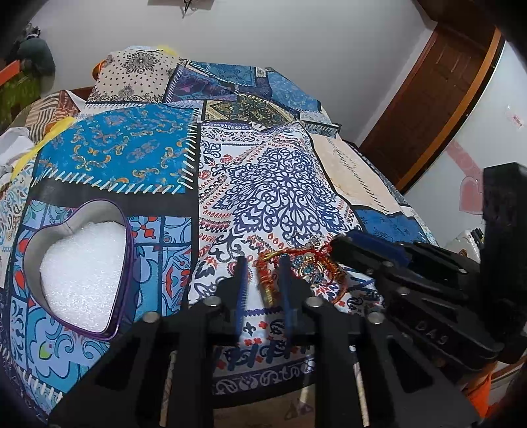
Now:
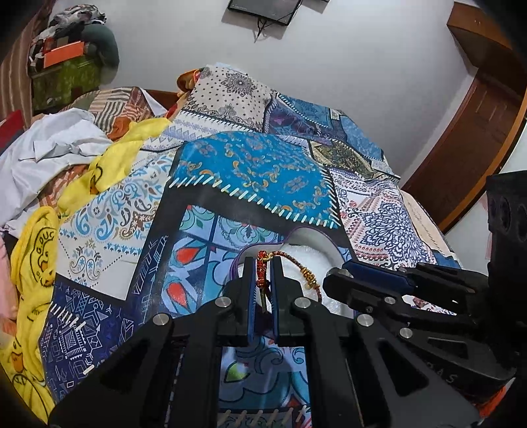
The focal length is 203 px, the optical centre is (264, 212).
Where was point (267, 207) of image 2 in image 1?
[95, 185]
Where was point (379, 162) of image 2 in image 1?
[313, 114]
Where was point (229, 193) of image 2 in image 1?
[62, 180]
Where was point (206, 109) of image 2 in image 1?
[106, 96]
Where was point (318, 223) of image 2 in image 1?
[156, 190]
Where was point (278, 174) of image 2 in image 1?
[126, 145]
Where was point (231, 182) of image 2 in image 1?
[66, 168]
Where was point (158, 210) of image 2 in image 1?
[23, 210]
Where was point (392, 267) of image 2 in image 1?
[228, 244]
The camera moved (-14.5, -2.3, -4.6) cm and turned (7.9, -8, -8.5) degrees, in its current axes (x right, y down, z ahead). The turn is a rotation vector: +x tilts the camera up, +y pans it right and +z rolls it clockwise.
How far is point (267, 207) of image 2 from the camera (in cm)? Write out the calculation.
In image 1: (95, 185)
Lens distortion: too large to triangulate
Estimated depth ≈ 21.9 cm
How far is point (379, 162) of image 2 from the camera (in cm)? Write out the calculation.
In image 1: (313, 114)
Lens distortion: too large to triangulate
Estimated depth ≈ 67.3 cm
